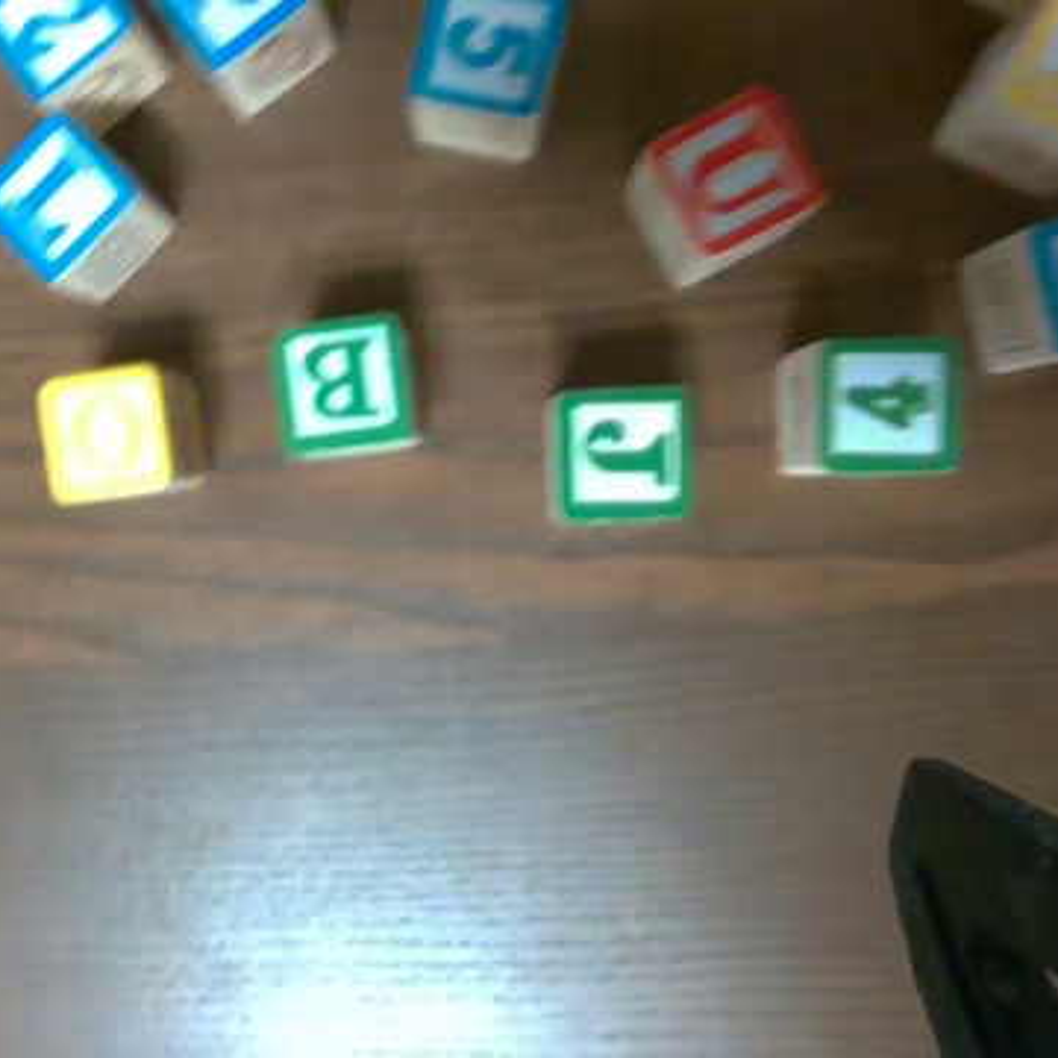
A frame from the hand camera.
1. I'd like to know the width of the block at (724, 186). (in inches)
1.5in
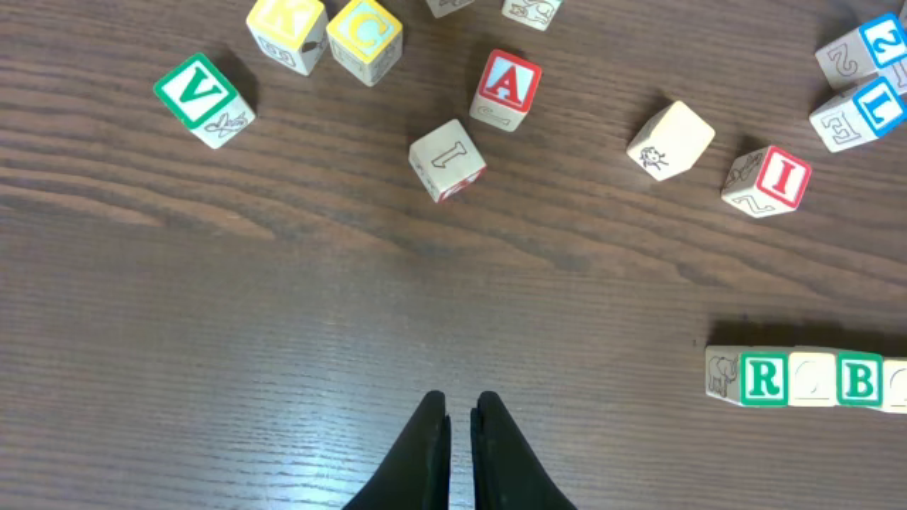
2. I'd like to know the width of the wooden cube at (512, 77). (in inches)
1.2in
